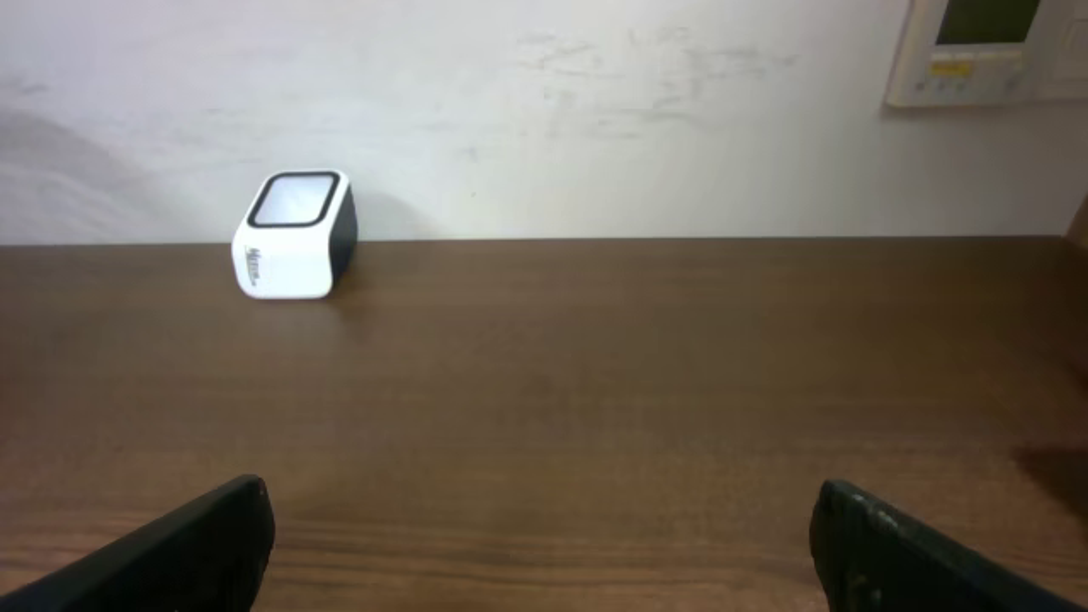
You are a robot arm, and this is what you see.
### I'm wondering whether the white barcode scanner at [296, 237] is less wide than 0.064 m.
no

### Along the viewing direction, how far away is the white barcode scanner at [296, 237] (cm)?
49.3 cm.

